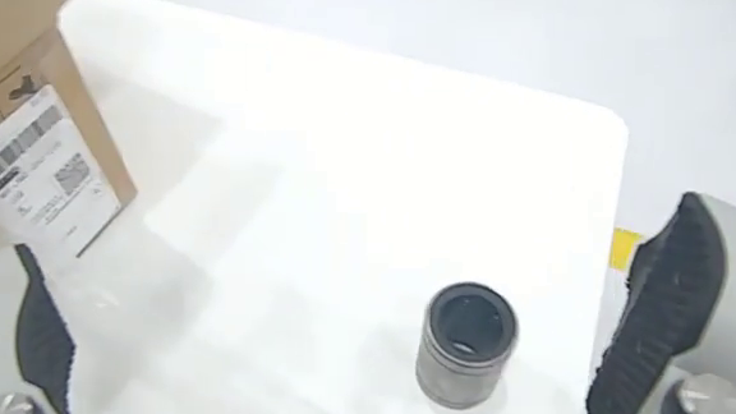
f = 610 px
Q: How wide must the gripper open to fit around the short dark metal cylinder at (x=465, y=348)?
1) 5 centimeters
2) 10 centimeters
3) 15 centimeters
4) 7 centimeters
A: 1) 5 centimeters
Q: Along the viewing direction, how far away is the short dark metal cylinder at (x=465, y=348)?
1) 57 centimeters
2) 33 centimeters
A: 2) 33 centimeters
